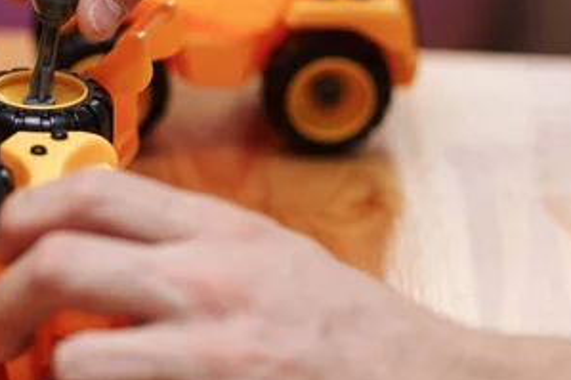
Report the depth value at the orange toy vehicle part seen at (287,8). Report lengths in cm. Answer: 64.5 cm
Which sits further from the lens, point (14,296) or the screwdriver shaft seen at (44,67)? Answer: The screwdriver shaft seen at (44,67)
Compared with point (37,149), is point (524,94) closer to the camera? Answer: Nope
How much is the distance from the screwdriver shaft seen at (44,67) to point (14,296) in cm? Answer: 9.6 cm
